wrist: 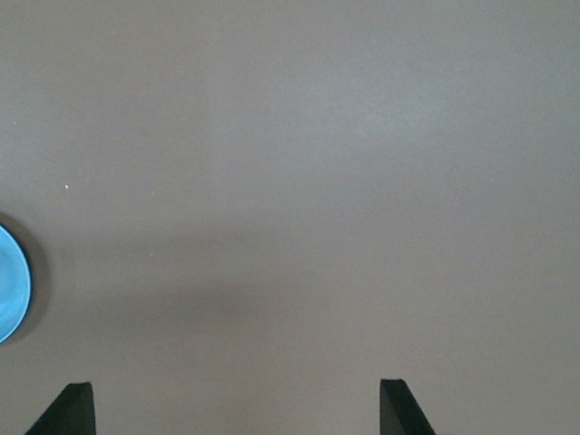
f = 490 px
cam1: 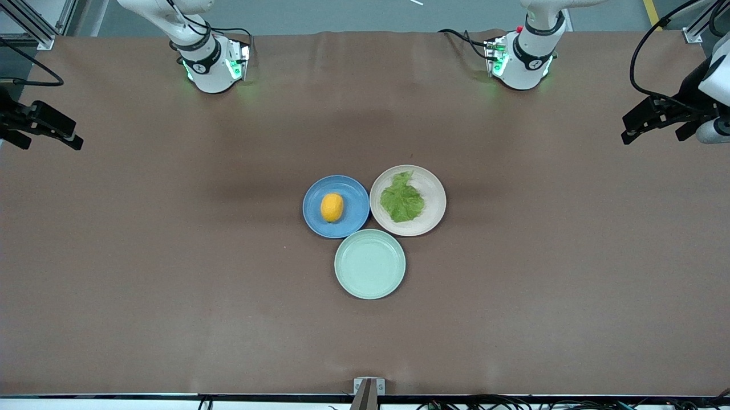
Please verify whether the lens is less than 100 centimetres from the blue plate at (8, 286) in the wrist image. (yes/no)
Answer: yes
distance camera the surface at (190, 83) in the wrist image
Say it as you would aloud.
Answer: sixty-two centimetres
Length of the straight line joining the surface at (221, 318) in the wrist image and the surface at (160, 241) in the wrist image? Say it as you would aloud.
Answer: thirteen centimetres
